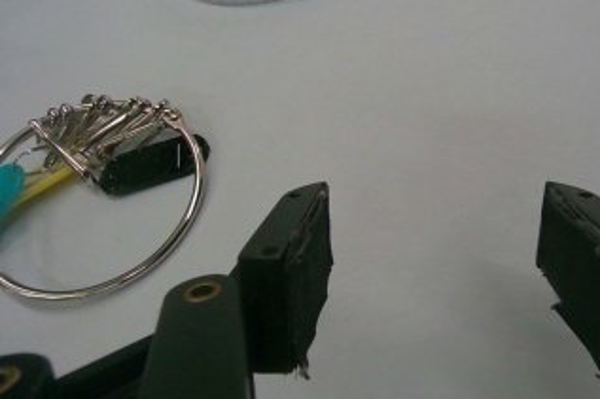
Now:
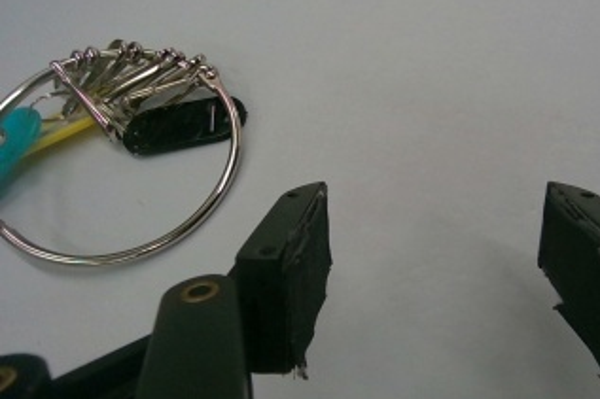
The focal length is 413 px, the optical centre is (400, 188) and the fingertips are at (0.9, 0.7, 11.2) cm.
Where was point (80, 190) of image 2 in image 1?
[64, 232]
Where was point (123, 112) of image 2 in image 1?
[99, 159]
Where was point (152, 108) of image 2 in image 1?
[125, 152]
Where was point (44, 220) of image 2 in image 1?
[32, 264]
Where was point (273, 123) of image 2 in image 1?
[234, 155]
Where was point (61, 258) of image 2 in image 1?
[50, 295]
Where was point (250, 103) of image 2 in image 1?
[212, 138]
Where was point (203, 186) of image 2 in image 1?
[172, 217]
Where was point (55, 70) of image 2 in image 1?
[34, 128]
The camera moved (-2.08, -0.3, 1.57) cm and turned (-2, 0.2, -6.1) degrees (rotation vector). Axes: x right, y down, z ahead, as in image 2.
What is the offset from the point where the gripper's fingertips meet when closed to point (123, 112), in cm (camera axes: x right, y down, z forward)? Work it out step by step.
In image 1: (99, 159)
Lens distortion: small, but the point shifts too little to triangulate reliably
Depth ≈ 15.6 cm
Right of the camera = (x - centre x) × depth / focal length = (123 - 400) × 15.6 / 413 = -10.5 cm
Down from the camera = (y - centre y) × depth / focal length = (112 - 188) × 15.6 / 413 = -2.9 cm
From the fingertips = (right, down, depth) - fingertips = (-10.5, -2.9, 15.6) - (0.9, 0.7, 11.2) = (-11.4, -3.6, 4.4) cm
Between the fingers? no
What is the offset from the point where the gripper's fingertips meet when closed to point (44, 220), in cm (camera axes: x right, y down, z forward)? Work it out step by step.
In image 1: (32, 264)
Lens distortion: small
Corrected for the turn = (32, 264) rotated by (2, -0.2, 6.1) degrees = (26, 210)
Shift in x = 26 - 44 = -18 px
Pixels from centre = 26 - 400 = -374 px
Depth = (focal length × move right - pixels from centre × move ahead) / shift = (413 × (-2.08) - (-374) × 1.57) / (-18) = (-859.04 - (-587.18)) / (-18) = -271.86 / (-18) = 15.1 cm
Right of the camera ≈ -13.2 cm
Down from the camera ≈ 1.2 cm
From the fingertips = (right, down, depth) - fingertips = (-13.2, 1.2, 15.1) - (0.9, 0.7, 11.2) = (-14.1, 0.5, 3.9) cm
Between the fingers? no
